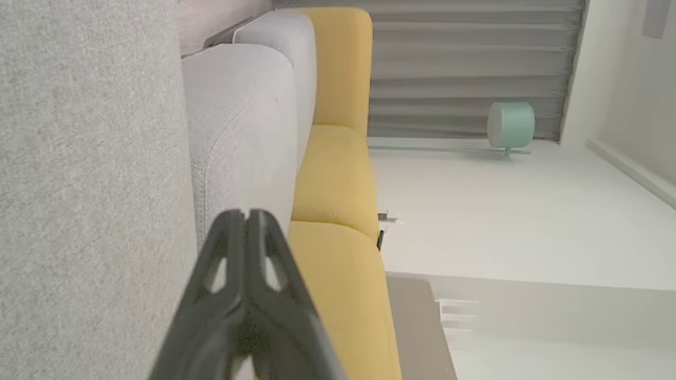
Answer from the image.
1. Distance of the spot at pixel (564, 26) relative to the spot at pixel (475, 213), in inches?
69.4in.
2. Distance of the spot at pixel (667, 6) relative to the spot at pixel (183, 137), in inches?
148.0in.
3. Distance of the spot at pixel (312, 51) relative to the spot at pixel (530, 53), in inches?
78.1in.
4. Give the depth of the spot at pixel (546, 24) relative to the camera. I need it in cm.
368.9cm.
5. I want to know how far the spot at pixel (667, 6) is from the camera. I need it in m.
3.349m.
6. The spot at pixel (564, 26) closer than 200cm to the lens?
Nope.
